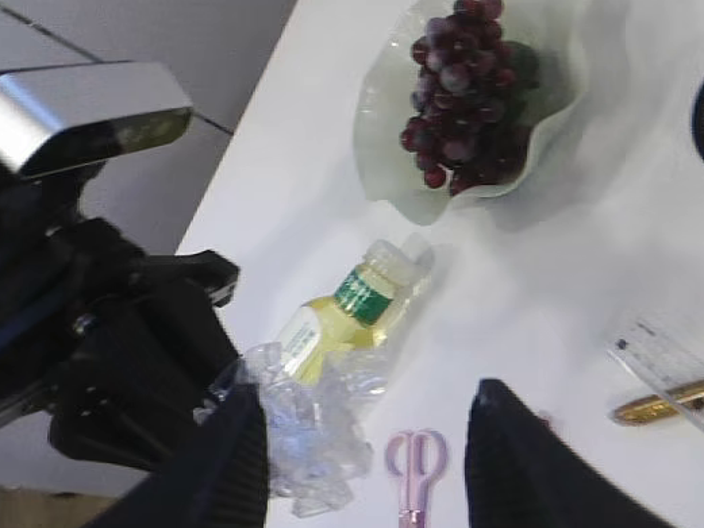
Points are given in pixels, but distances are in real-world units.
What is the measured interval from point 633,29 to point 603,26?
0.084 ft

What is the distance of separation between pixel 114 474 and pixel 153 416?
3.928ft

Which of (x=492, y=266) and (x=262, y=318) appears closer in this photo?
(x=492, y=266)

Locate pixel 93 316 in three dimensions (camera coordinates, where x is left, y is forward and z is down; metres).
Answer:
(0.094, 0.246, 0.019)

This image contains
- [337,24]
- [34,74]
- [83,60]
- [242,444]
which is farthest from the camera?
[83,60]

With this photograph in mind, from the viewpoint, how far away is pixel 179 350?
0.25 m

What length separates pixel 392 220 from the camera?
589mm

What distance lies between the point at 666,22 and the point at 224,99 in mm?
892

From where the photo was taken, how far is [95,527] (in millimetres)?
74

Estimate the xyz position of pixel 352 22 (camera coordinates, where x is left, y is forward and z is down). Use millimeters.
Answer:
(0, 743, -270)

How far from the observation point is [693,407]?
1.163 feet

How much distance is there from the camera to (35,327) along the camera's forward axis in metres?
0.24

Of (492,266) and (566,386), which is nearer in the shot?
(566,386)

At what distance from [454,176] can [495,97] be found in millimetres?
73

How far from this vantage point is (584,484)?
0.08 meters

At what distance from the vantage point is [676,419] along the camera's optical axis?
0.37m

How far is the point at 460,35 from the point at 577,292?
0.635ft

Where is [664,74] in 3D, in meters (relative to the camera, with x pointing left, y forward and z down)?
(-0.210, 0.443, -0.127)

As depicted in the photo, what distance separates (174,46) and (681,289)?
38.36 inches

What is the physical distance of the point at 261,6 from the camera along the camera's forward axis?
118.0 centimetres

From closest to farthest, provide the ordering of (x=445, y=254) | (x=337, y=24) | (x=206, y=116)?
1. (x=445, y=254)
2. (x=337, y=24)
3. (x=206, y=116)

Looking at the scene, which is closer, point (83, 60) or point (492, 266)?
point (492, 266)

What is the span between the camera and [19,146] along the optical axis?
211 mm
